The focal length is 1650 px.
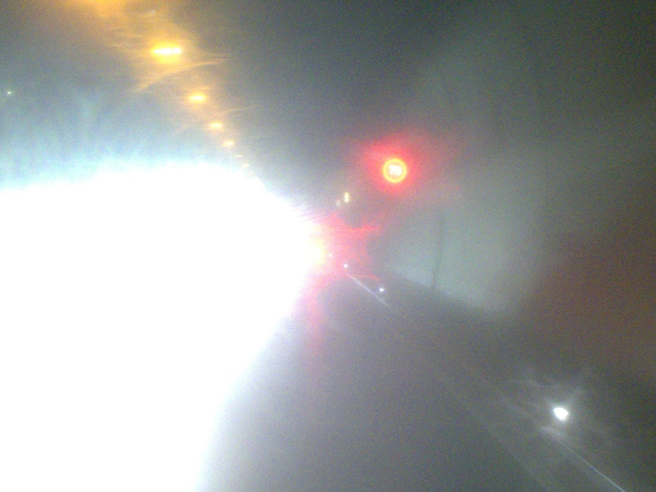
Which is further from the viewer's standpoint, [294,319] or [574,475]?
[294,319]

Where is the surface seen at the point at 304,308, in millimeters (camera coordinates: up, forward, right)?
(-1325, 34906, -494)

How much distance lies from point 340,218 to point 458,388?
19.4 meters

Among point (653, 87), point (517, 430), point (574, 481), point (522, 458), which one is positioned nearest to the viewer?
point (574, 481)

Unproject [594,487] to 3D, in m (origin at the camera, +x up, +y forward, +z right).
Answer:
(-1.41, 9.66, 1.56)

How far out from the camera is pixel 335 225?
34912 mm

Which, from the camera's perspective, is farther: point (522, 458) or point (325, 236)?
point (325, 236)

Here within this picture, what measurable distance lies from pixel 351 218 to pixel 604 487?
25538 millimetres

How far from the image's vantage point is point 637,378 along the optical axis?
14.8m

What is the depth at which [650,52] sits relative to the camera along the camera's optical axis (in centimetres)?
1474

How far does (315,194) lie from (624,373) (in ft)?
65.9

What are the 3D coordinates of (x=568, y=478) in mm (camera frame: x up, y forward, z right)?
(-1396, 9959, 1451)

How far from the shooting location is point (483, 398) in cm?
1437

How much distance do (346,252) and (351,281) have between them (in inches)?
24.7

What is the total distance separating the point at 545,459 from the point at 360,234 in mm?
24102

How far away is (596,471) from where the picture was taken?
10035mm

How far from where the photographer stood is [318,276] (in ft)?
115

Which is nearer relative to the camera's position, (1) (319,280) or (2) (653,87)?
(2) (653,87)

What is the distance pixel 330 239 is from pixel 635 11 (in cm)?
1997

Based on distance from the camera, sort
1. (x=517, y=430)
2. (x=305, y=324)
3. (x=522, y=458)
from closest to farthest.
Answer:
(x=522, y=458)
(x=517, y=430)
(x=305, y=324)

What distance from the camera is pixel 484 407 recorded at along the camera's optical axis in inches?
545

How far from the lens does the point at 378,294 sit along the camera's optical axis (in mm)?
34660

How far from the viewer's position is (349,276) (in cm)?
3478
